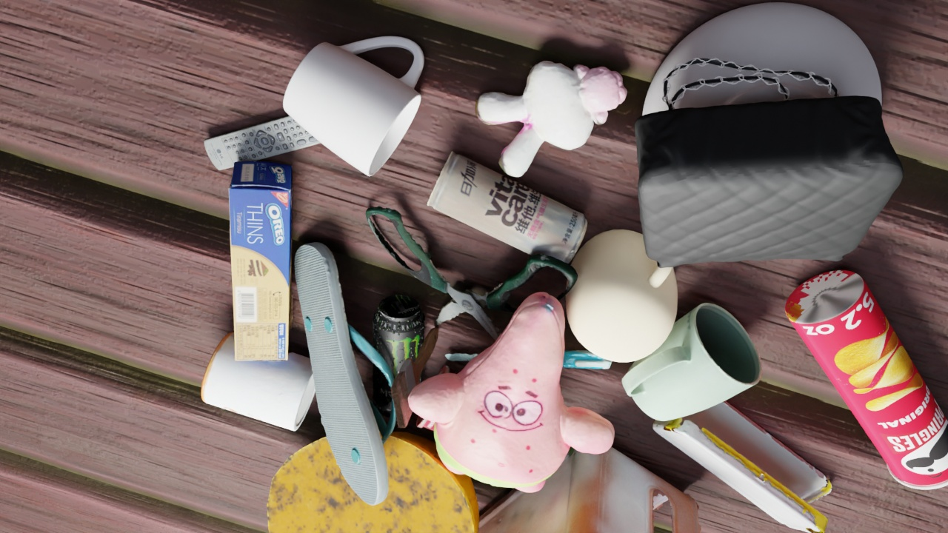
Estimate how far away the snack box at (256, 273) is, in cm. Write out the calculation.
Edges: (259, 161), (259, 361)
Actual span: about 19.8 cm
Apparent span = 361 - 161 = 200 px
Focal length: about 680 px
Distance = focal length * actual span / apparent span = 680 * 19.8 / 200 = 67.3 cm
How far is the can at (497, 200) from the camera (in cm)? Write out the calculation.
Edges: (438, 178), (581, 244)
Actual span: about 14.0 cm
Apparent span = sqrt((581 - 438)^2 + (244 - 178)^2) = 157 px
Distance = focal length * actual span / apparent span = 680 * 14.0 / 157 = 60.6 cm
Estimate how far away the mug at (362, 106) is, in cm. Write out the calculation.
Edges: (410, 39), (330, 151)
Actual span: about 11.4 cm
Apparent span = sqrt((410 - 330)^2 + (151 - 39)^2) = 138 px
Distance = focal length * actual span / apparent span = 680 * 11.4 / 138 = 56.2 cm
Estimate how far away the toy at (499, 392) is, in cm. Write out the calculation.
Edges: (408, 405), (564, 316)
Actual span: about 16.4 cm
Apparent span = sqrt((564 - 408)^2 + (405 - 316)^2) = 180 px
Distance = focal length * actual span / apparent span = 680 * 16.4 / 180 = 62.0 cm
